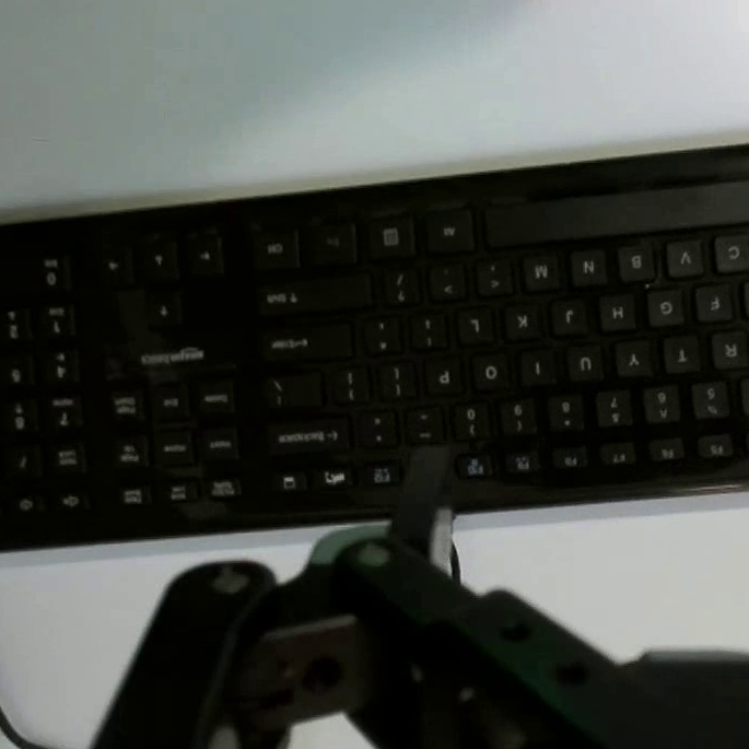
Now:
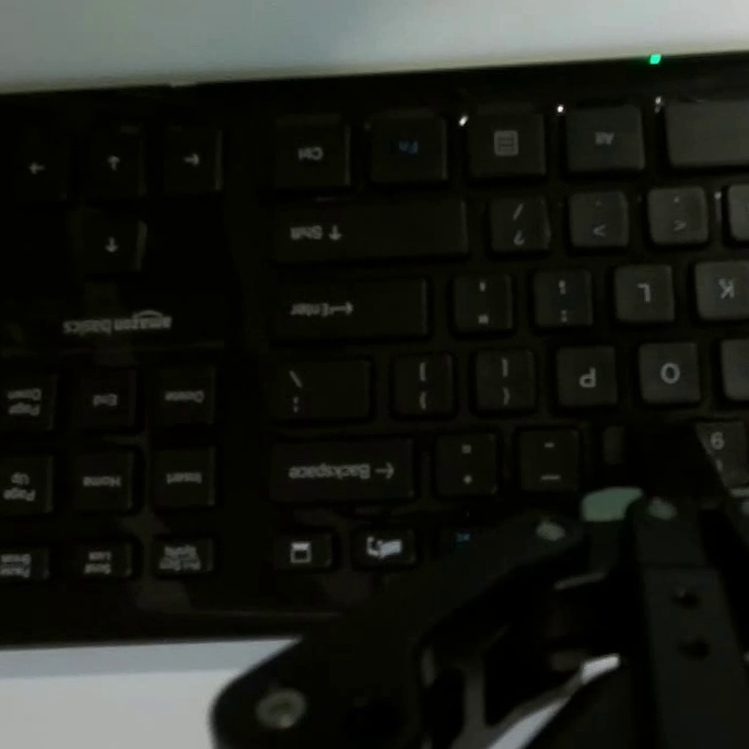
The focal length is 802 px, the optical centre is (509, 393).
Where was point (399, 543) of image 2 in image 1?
[343, 475]
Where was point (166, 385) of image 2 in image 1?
[205, 392]
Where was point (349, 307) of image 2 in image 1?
[305, 342]
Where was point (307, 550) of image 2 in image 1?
[293, 481]
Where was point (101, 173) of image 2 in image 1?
[152, 266]
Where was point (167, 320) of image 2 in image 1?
[201, 353]
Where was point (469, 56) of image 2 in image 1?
[370, 170]
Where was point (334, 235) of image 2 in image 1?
[292, 299]
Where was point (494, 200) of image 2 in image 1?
[386, 273]
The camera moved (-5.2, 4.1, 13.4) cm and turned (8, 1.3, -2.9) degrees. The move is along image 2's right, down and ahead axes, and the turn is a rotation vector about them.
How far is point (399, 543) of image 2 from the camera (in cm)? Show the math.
Match in image 1: (343, 475)
Lens distortion: small
With the camera's turn undone = (343, 475) rotated by (-8, -1.3, 2.9) degrees = (313, 582)
Shift in x = 313 - 399 = -86 px
Pixels from centre = 313 - 509 = -196 px
Depth = (focal length × move right - pixels from centre × move ahead) / shift = (802 × (-5.2) - (-196) × 13.4) / (-86) = (-4170.4 - (-2626.4)) / (-86) = -1544 / (-86) = 18.0 cm
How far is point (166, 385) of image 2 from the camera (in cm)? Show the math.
Match in image 1: (205, 392)
Lens distortion: small
With the camera's turn undone = (205, 392) rotated by (-8, -1.3, 2.9) degrees = (179, 489)
Shift in y = 489 - 385 = 104 px
Pixels from centre = 489 - 393 = 96 px
Depth = (focal length × move down - pixels from centre × move ahead) / shift = (802 × 4.1 - 96 × 13.4) / 104 = (3288.2 - 1286.4) / 104 = 2001.8 / 104 = 19.2 cm
